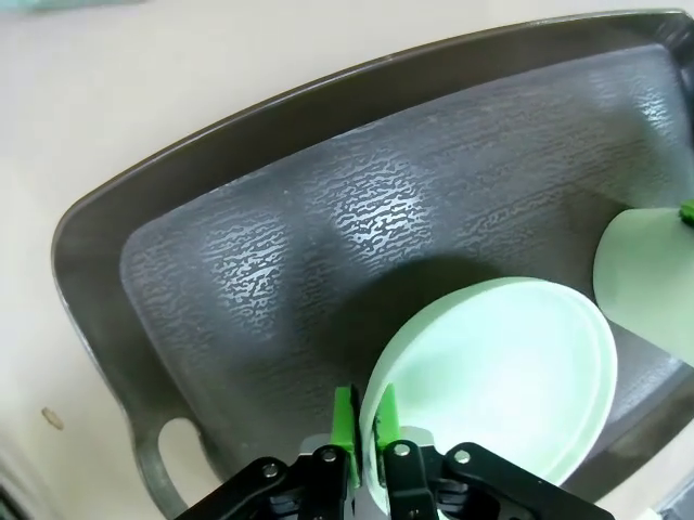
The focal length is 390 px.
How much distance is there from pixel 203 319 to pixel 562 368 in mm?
154

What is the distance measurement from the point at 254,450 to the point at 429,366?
0.303 feet

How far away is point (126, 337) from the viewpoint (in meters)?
0.145

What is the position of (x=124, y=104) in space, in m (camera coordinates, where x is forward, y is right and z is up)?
(0.132, -0.087, 0.066)

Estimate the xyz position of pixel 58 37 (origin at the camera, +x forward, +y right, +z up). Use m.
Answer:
(0.116, -0.122, 0.100)

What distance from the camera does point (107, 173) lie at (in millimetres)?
134

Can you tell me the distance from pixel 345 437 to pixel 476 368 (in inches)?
2.70

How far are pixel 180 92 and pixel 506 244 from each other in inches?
6.25

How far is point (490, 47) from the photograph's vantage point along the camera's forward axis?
0.154 m

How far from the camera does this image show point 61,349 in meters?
0.144

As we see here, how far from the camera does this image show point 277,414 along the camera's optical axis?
0.555ft

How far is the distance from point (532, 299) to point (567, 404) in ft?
0.189

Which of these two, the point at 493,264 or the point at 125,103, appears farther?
the point at 493,264

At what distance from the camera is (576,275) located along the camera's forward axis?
0.618ft

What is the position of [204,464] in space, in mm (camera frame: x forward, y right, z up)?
(165, -65, -94)

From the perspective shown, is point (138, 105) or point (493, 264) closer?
point (138, 105)

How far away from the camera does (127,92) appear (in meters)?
0.131

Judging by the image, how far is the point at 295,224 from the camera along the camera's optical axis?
152 millimetres

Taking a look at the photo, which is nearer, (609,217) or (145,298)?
(145,298)

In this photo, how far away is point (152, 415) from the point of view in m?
0.155

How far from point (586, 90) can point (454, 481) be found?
0.202 metres
